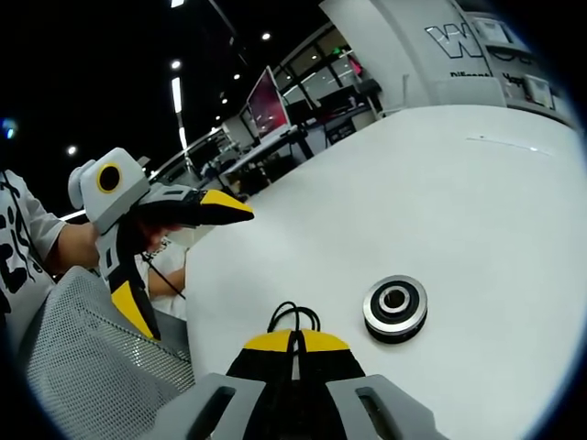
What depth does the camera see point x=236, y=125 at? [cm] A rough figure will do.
444
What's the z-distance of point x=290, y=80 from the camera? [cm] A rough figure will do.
320
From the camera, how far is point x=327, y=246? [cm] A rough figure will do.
21
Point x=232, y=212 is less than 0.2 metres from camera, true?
yes
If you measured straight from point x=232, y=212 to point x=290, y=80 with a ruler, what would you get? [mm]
4474
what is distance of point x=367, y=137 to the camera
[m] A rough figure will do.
0.52
